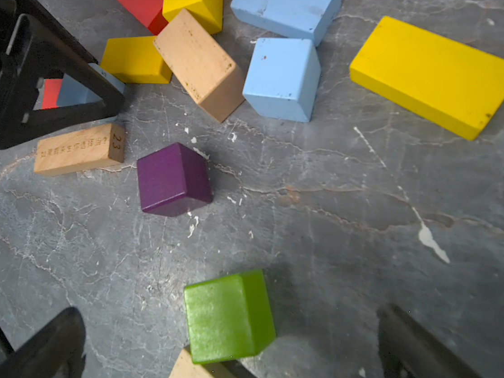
Which side of the flat yellow brick near (433, 75) needs a block so the purple cube near (174, 180) can't slide sideways into it, left or right, from the camera's view?
left
In image coordinates where x increases rightward, what sign, positive or negative, does the horizontal displacement from the green block near (227, 317) to the flat yellow brick near (433, 75) have?
positive
In a coordinate system for this image where y increases upward, would the purple cube near (174, 180) get a lower y value than the flat yellow brick near (433, 75)?
yes
